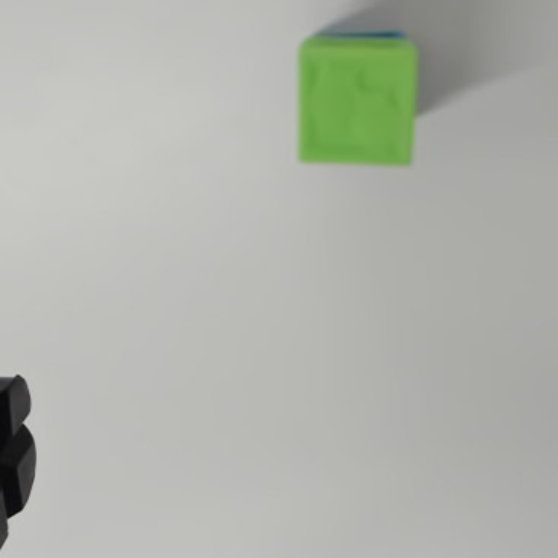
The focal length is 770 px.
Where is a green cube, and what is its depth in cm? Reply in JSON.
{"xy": [359, 78], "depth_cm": 35.2}
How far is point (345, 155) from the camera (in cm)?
36.1
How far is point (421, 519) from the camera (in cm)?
54.1
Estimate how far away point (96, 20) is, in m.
0.446
